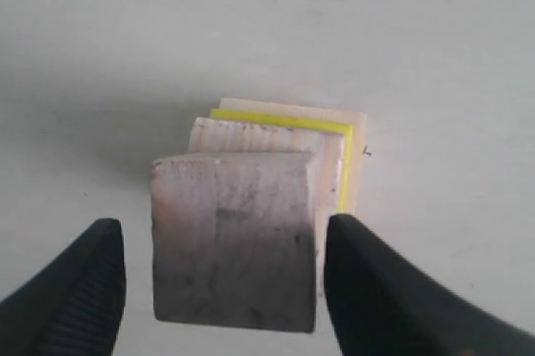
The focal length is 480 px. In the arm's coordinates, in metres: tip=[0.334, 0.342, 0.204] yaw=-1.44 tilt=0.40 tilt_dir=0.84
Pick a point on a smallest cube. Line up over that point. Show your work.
Smallest cube: at (234, 240)
Where the gripper would land: (225, 254)
Error right in the image ≈ 0.003 m
Error up in the image ≈ 0.004 m
Image right, in the arm's axes = (cos(yaw), sin(yaw)) = (cos(-1.44), sin(-1.44)) = (0.130, -0.991)
Image up, in the arm's axes = (-sin(yaw), cos(yaw)) = (0.991, 0.130)
Move = error right * image right + error up * image up = 0.003 * (0.130, -0.991) + 0.004 * (0.991, 0.130) = (0.004, -0.002) m
Target = tip + move = (0.334, 0.342) + (0.004, -0.002) = (0.338, 0.340) m
Distance to move = sqrt(0.004^2 + (-0.002)^2) = 0.004 m
Lined up before moving (within 0.02 m)? 0.004 < 0.02, so yes
